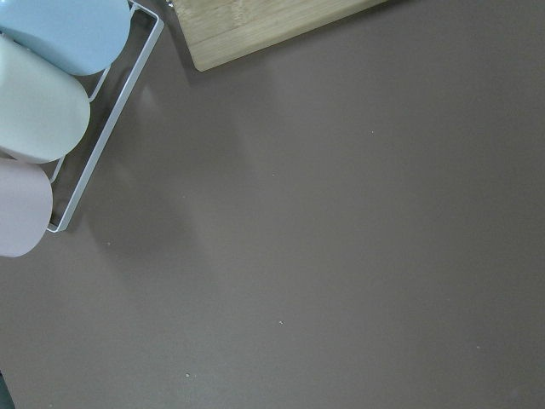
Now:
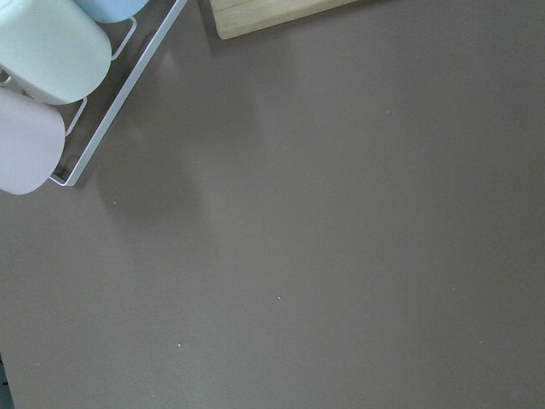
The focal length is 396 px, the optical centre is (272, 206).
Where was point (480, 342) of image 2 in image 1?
[477, 348]
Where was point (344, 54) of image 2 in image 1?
[324, 76]
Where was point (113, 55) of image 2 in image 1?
[91, 96]
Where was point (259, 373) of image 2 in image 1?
[267, 395]
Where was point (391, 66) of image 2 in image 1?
[371, 85]
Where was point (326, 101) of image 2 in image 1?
[310, 126]
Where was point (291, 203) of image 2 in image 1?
[284, 229]
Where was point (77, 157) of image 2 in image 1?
[65, 201]
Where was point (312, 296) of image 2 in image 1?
[313, 318]
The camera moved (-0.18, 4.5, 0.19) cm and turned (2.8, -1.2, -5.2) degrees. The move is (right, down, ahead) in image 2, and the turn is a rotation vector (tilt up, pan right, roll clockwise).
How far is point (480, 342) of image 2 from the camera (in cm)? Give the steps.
Match in image 1: (477, 348)
Lens distortion: small
Without the rotation = (477, 348) rotated by (-2.8, 1.2, 5.2) degrees = (477, 391)
Parallax in y = 391 - 342 = 49 px
Pixels from centre = 391 - 206 = 185 px
Depth = (focal length * move down - pixels from centre * move ahead) / parallax = (396 * 4.5 - 185 * 0.19) / 49 = (1782 - 35.15) / 49 = 1746.85 / 49 = 35.6 cm
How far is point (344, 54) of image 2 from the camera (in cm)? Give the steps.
Match in image 1: (324, 76)
Lens distortion: small
Without the rotation = (324, 76) rotated by (-2.8, 1.2, 5.2) degrees = (342, 102)
Parallax in y = 102 - 54 = 48 px
Pixels from centre = 102 - 206 = -104 px
Depth = (focal length * move down - pixels from centre * move ahead) / parallax = (396 * 4.5 - (-104) * 0.19) / 48 = (1782 - (-19.76)) / 48 = 1801.76 / 48 = 37.5 cm
